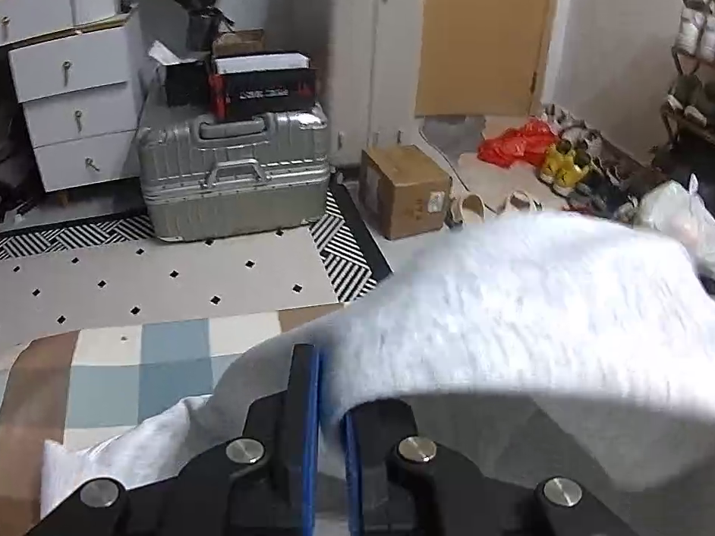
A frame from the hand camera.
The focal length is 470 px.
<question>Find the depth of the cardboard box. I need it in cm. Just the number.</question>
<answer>108.9</answer>
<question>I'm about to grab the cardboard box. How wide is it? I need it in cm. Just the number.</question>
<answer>24.5</answer>
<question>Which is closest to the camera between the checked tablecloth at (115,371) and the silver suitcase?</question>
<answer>checked tablecloth</answer>
